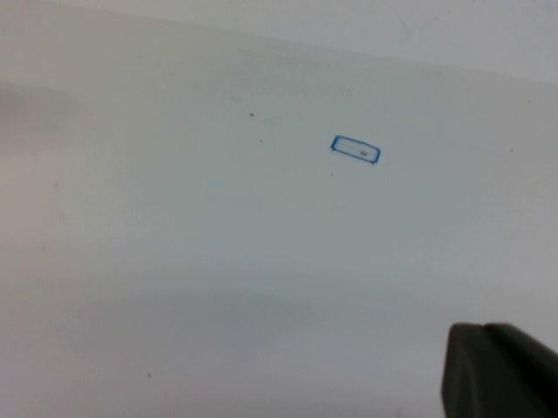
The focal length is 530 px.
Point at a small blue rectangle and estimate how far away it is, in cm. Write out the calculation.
Location: (355, 148)
Edge pixels: (334, 141), (378, 156)
Size in the image = √((378 − 334)² + (156 − 141)²) = 46 px
Physical size ≈ 3.7 cm
Distance = focal length × physical size / size in the image = 530 × 3.7 / 46 = 42.6 cm
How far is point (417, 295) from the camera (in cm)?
32.0
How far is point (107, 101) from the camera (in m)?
0.399
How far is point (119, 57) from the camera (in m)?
0.446
